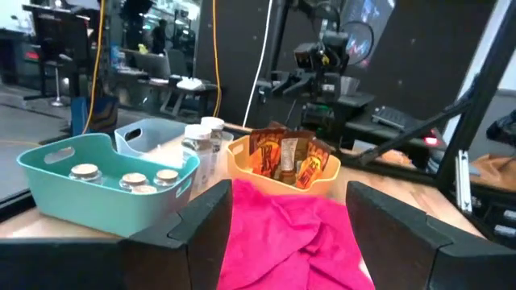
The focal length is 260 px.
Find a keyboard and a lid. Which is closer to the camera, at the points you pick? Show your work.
Keyboard: pixel (385, 116), depth ≈ 114.3 cm
Lid: pixel (197, 132), depth ≈ 44.5 cm
Depths: 44.5 < 114.3
Answer: lid
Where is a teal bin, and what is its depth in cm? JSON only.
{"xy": [102, 208], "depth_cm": 31.6}
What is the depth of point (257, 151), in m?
0.50
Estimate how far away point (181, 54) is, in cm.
314.3
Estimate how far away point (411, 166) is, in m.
0.80
